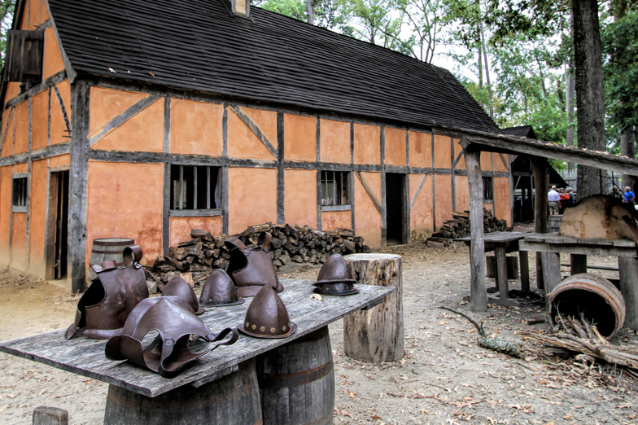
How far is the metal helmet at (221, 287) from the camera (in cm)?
328.2
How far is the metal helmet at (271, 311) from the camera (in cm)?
254.5
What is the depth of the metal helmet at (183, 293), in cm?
280.9
